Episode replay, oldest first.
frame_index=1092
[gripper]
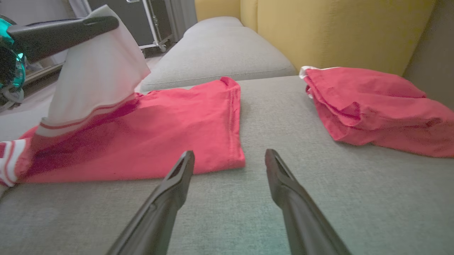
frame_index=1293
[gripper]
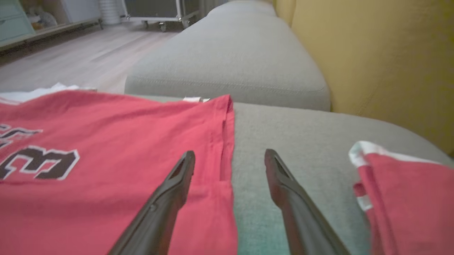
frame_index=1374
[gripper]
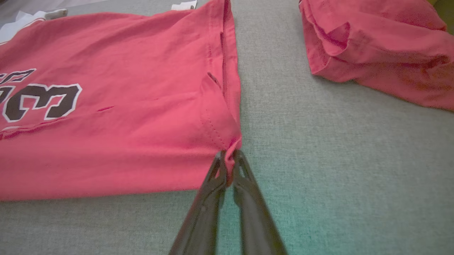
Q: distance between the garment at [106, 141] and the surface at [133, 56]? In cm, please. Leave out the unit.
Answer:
9.9
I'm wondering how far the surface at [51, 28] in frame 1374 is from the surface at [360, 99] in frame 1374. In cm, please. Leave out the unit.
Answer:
35.2
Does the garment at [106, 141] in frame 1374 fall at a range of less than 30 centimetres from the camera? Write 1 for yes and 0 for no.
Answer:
1
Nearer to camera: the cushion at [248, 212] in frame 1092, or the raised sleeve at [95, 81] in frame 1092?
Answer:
cushion
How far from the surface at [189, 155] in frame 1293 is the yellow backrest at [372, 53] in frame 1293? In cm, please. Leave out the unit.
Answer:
43.1
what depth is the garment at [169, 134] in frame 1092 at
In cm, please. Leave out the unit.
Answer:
20.3
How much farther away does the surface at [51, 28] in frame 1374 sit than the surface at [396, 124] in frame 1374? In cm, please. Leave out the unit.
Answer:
5.3
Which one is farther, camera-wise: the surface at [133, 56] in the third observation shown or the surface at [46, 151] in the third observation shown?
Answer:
surface at [133, 56] in the third observation shown
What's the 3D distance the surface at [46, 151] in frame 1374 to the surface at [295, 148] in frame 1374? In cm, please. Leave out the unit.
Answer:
19.3
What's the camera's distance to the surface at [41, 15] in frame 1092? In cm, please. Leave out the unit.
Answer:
211.6
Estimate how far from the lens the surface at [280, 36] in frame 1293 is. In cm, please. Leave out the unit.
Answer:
67.9
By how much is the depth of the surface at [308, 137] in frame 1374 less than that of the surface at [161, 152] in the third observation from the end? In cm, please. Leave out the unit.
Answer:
4.7
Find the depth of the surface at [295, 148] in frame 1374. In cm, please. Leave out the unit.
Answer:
13.8
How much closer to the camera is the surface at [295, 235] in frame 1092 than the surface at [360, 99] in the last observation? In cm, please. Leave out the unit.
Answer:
9.4
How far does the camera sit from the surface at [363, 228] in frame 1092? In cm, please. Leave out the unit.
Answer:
13.5
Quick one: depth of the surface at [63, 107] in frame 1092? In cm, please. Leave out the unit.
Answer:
17.0
